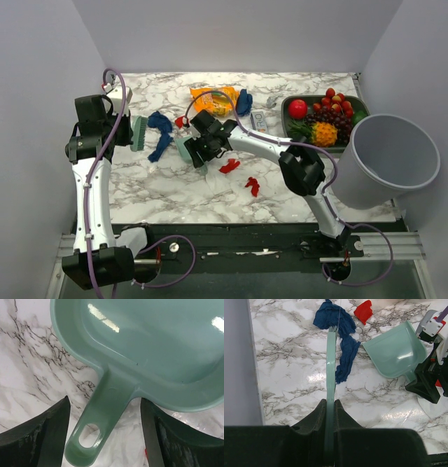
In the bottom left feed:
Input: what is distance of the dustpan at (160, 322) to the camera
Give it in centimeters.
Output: around 14.5 cm
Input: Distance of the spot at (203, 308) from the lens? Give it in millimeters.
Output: around 134 mm
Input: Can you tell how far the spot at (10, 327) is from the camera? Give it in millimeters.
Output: around 178 mm
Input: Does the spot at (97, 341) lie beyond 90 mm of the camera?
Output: yes
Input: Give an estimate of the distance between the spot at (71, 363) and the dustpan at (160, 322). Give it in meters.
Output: around 0.085 m
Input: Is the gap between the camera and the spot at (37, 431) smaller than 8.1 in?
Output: yes
